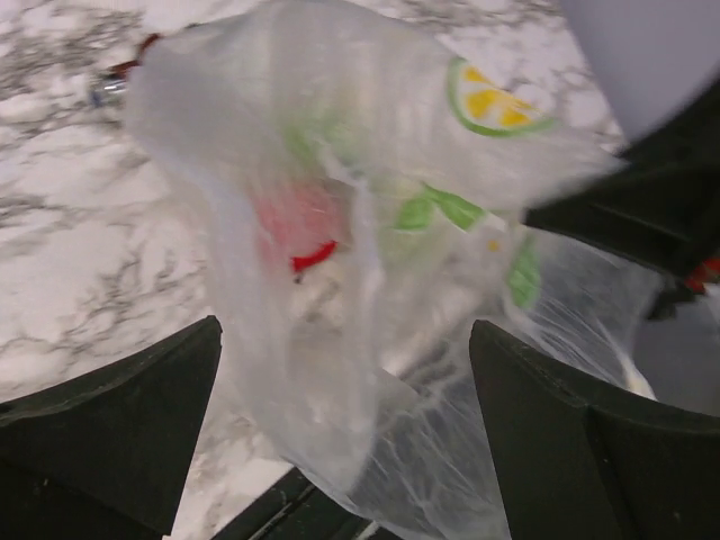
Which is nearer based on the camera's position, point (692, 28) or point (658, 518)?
point (658, 518)

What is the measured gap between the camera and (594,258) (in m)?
0.26

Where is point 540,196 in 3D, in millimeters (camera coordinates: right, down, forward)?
(96, -43, 238)

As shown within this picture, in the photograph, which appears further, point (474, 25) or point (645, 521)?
point (474, 25)

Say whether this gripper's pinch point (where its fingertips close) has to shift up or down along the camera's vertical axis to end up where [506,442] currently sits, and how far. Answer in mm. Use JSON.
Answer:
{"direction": "down", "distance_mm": 24}

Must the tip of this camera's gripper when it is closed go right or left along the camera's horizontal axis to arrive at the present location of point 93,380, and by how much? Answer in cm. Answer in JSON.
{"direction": "left", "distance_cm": 5.0}

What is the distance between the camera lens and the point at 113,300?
13.65 inches

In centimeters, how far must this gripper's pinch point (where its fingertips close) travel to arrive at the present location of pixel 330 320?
28.0

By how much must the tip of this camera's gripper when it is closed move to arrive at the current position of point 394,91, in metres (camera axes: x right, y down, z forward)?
(0.024, -0.120, 0.093)

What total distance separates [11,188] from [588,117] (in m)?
0.72

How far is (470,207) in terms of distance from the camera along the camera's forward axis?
0.783 ft

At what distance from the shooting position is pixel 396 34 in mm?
245

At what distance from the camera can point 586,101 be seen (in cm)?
67.5

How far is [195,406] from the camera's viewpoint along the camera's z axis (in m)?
0.13

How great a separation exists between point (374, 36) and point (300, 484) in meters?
0.36

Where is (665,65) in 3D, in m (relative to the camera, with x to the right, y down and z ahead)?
(0.445, -0.308, 0.641)

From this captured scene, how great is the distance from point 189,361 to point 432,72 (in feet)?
0.65

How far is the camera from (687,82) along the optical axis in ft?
2.08

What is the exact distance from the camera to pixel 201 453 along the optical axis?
359 millimetres

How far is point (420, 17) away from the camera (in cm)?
54.5

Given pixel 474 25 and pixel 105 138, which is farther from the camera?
pixel 474 25

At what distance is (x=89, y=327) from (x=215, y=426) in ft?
0.41

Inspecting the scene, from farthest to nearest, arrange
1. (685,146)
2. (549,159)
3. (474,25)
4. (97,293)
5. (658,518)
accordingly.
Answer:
(474,25), (97,293), (549,159), (685,146), (658,518)

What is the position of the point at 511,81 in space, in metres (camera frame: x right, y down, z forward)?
(0.205, -0.267, 0.603)

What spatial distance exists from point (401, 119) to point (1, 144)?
307mm

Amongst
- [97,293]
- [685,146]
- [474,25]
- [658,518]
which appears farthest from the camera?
[474,25]

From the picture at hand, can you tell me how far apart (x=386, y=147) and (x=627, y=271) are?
0.495 feet
